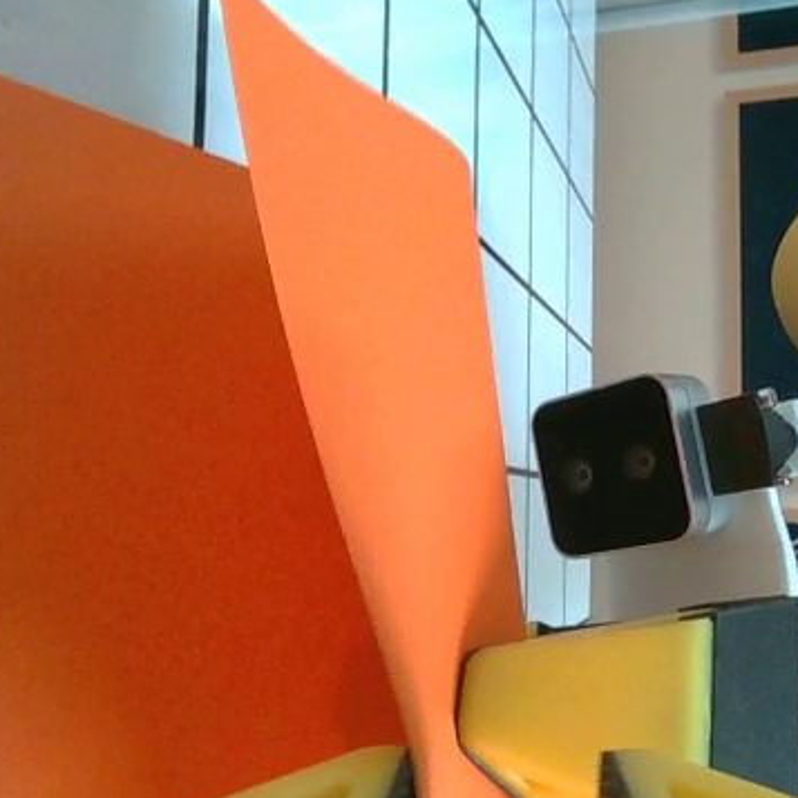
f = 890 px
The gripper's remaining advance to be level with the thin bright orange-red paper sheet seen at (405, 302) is 0.062 metres.
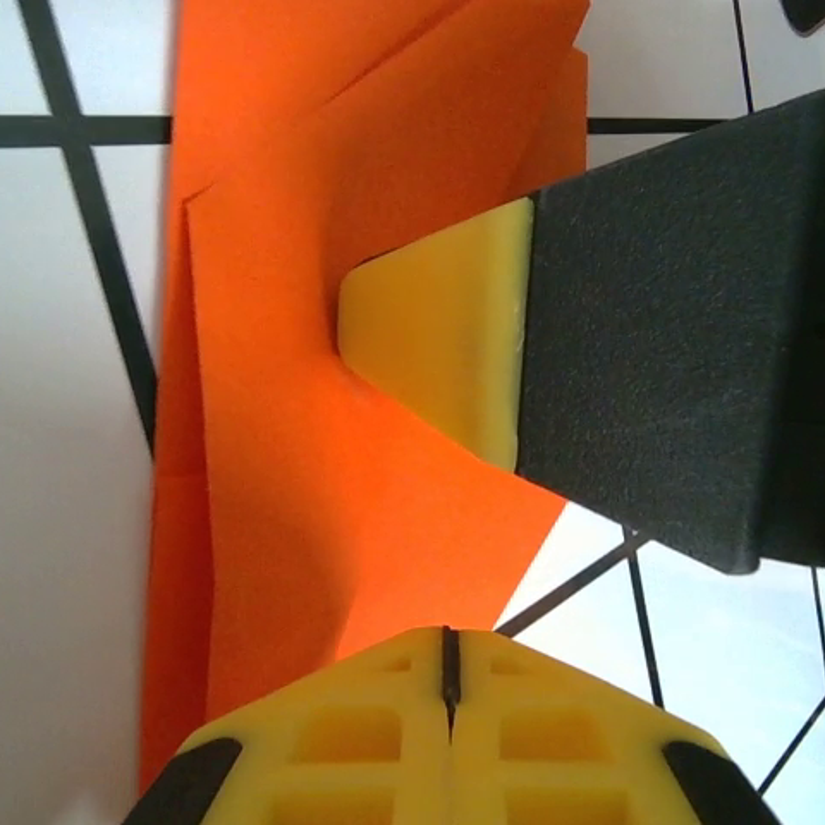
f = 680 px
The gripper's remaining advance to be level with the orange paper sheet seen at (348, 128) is 0.055 metres.
